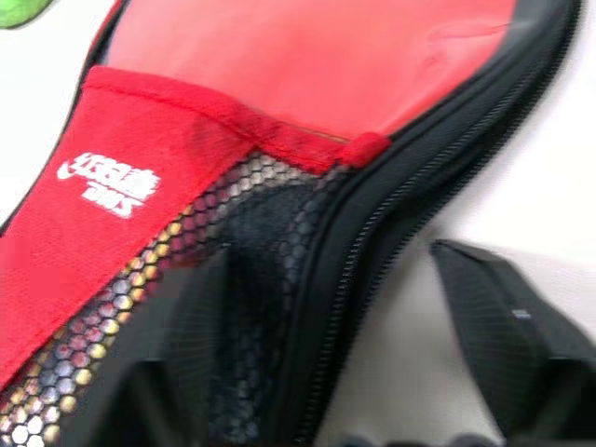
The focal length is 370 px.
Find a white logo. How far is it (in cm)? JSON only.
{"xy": [121, 186], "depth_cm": 10.8}
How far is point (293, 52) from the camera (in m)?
0.124
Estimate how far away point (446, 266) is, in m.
0.091
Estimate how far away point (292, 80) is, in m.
0.121
